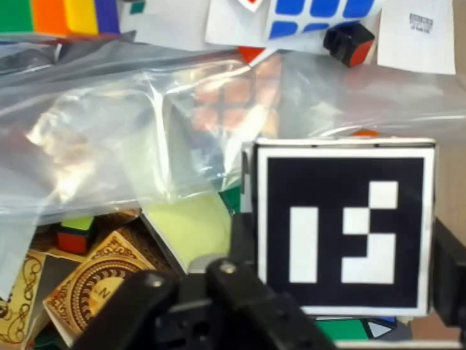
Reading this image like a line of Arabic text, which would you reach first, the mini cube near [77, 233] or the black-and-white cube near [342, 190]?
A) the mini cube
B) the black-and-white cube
B

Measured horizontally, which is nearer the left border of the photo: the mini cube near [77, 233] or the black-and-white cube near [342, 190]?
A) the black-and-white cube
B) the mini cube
B

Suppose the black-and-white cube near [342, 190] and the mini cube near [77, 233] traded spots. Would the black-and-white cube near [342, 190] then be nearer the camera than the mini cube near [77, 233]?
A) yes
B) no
B

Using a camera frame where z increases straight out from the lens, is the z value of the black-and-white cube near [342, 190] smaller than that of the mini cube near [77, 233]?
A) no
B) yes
B

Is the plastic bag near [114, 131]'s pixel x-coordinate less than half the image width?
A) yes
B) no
A

